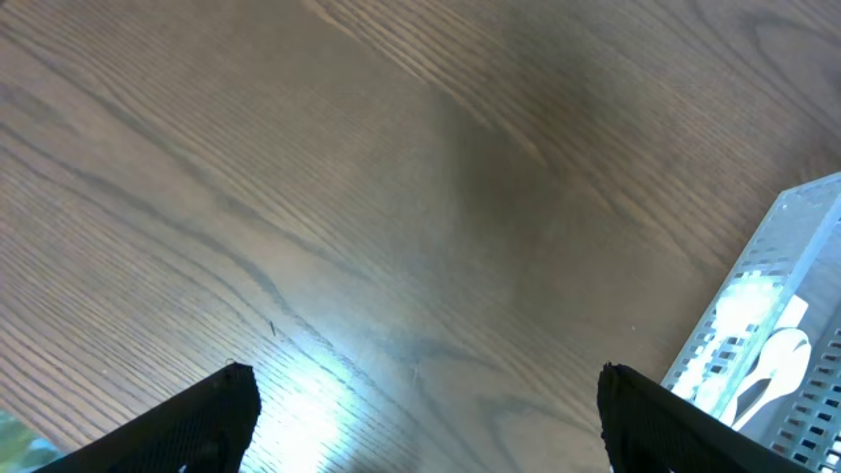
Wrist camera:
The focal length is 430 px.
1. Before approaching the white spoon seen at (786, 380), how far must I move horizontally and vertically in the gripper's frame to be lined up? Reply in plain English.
To line the gripper up with the white spoon seen at (786, 380) in its own frame, it should move 32.2 cm to the right and 20.7 cm down.
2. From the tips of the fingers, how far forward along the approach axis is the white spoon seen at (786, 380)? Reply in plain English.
Along the tool axis, the white spoon seen at (786, 380) sits beyond the tool tip by 21.0 cm.
